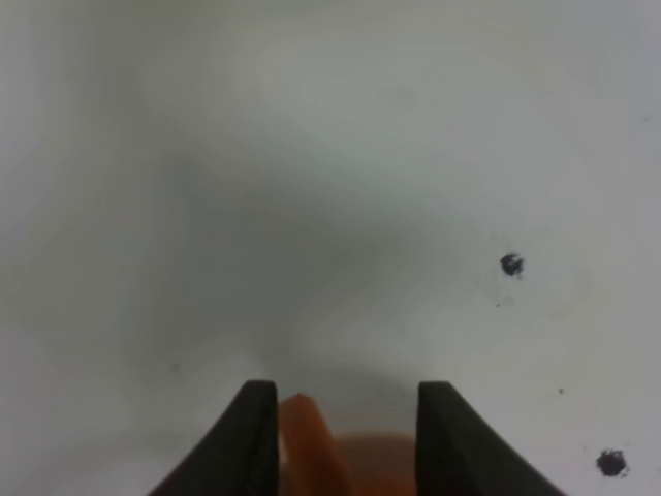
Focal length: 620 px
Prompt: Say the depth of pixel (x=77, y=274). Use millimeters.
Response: 186mm.

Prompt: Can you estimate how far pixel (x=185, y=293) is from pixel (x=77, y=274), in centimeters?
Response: 3.1cm.

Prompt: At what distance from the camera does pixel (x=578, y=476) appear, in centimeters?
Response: 19.4cm.

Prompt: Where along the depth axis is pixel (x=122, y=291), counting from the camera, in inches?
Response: 7.4in.

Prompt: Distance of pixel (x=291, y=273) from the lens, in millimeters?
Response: 196mm.

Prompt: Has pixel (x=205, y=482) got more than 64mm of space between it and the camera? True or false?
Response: True.

